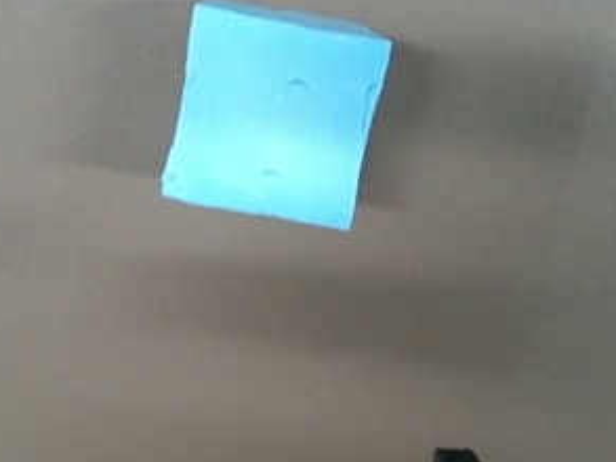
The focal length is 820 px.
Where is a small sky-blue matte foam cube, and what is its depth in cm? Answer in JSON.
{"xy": [282, 89], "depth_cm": 24.7}
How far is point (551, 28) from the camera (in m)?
0.294
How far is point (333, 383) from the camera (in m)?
0.334
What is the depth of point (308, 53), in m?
0.244
